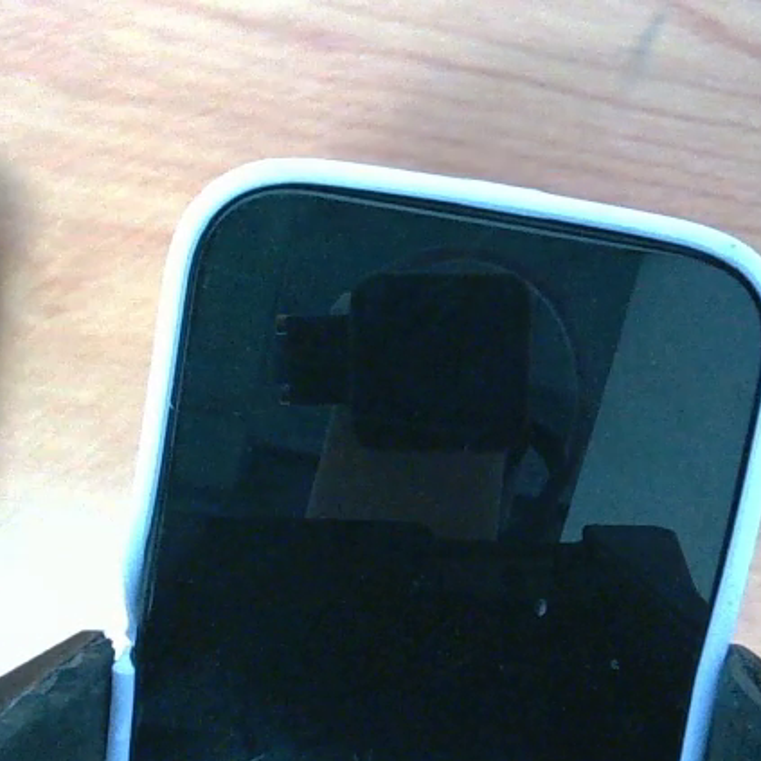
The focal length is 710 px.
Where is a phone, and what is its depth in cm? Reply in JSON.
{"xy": [465, 418], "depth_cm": 8.5}
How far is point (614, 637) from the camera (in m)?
0.086
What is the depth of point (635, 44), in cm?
11.4
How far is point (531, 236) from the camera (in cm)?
8.2
